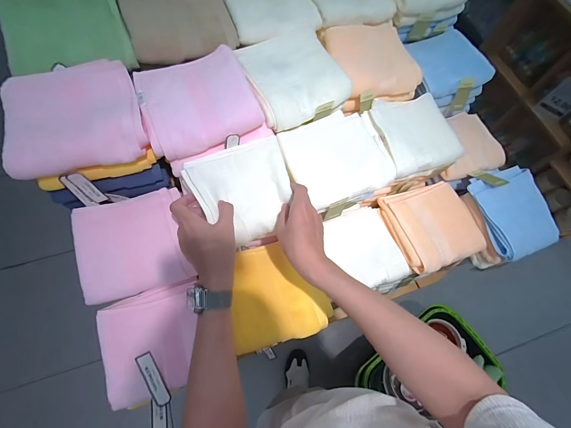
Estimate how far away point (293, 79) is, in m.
0.561
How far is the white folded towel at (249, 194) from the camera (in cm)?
51.2
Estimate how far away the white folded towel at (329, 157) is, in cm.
60.1
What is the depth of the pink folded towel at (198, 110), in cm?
52.4
